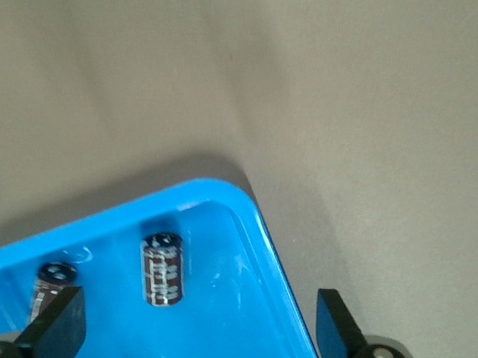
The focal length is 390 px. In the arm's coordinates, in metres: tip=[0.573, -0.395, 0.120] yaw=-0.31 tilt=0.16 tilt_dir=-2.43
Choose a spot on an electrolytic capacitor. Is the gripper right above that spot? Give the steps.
Electrolytic capacitor: at (162, 247)
Spot straight below the gripper: (225, 208)
Error right in the image ≈ -0.042 m
Error up in the image ≈ -0.021 m
Image right, in the arm's axes = (cos(yaw), sin(yaw)) = (cos(-0.31), sin(-0.31)) = (0.952, -0.305)
Image up, in the arm's axes = (-sin(yaw), cos(yaw)) = (0.305, 0.952)
Move = error right * image right + error up * image up = -0.042 * (0.952, -0.305) + (-0.021) * (0.305, 0.952) = (-0.046, -0.007) m
New position = tip + move = (0.573, -0.395) + (-0.046, -0.007) = (0.527, -0.402) m
Length of the move = sqrt((-0.046)^2 + (-0.007)^2) = 0.047 m
Lined up (within 0.02 m)? 0.047 >= 0.02, so no
